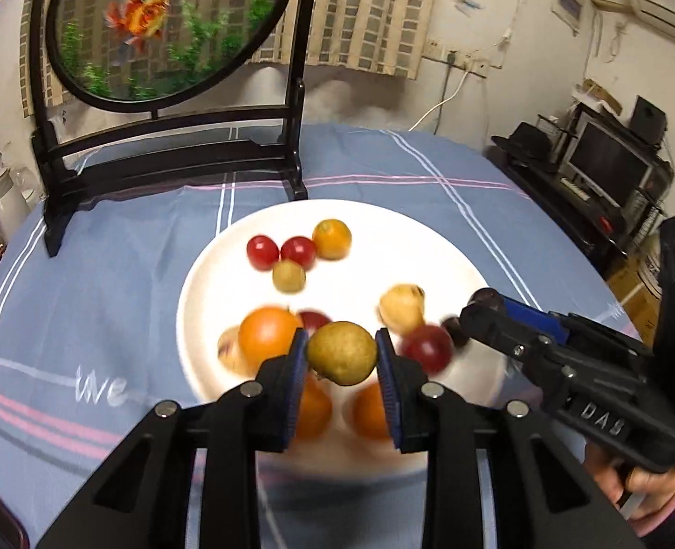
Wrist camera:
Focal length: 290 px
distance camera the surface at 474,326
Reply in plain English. From the lens, the surface at 474,326 is about 14 centimetres away.
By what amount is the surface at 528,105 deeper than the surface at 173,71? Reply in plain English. In this image, the surface at 528,105 is behind the surface at 173,71 by roughly 76 centimetres.
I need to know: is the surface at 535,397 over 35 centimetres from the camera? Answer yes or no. No
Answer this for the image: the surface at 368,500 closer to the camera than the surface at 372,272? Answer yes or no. Yes
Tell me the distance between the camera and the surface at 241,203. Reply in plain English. The image puts the surface at 241,203 at a depth of 32 centimetres.
